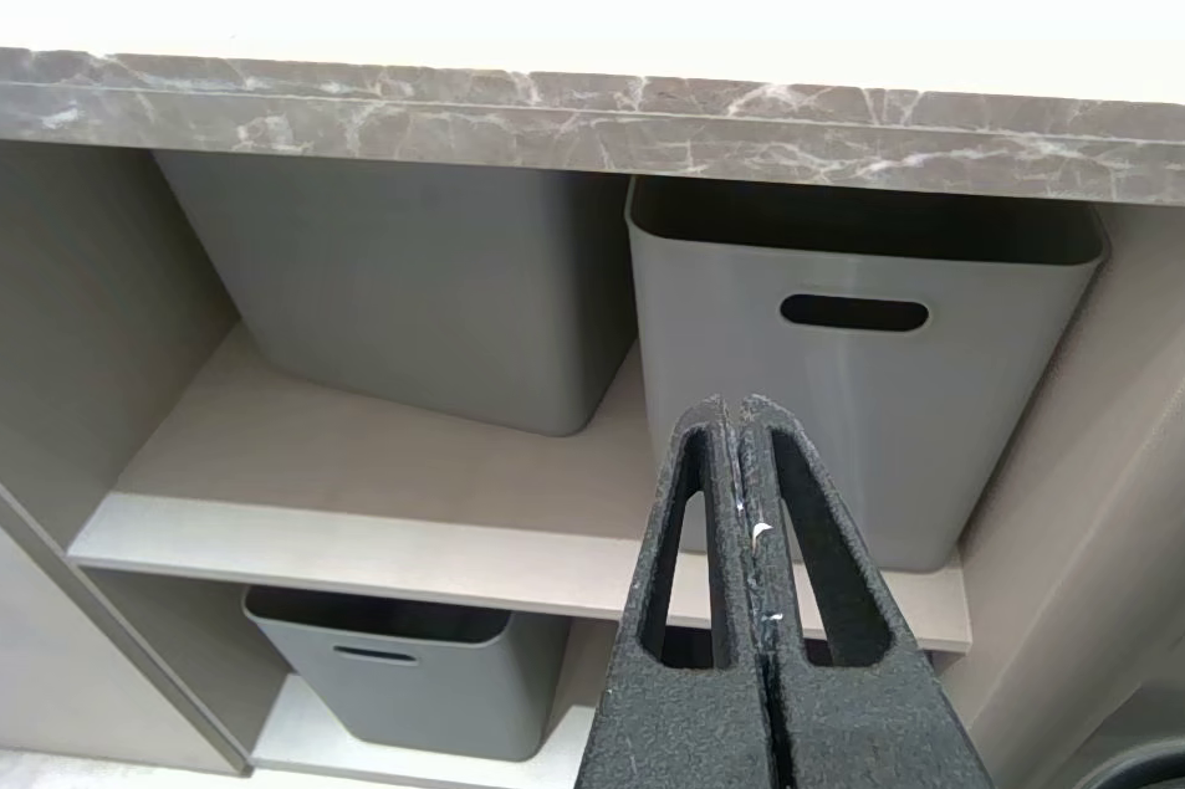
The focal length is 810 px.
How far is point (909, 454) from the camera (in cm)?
53.2
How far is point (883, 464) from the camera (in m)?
0.541
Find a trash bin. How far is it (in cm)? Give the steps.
Position in the image: (867, 306)
Endpoints: (644, 365), (1032, 388)
Span in the image = sqrt((1032 - 644)^2 + (388 - 365)^2) = 389 px
Physical span: about 23.3 cm
Distance = focal length * physical span / span in the image = 810 * 23.3 / 389 = 48.5 cm
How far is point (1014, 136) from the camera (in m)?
0.274
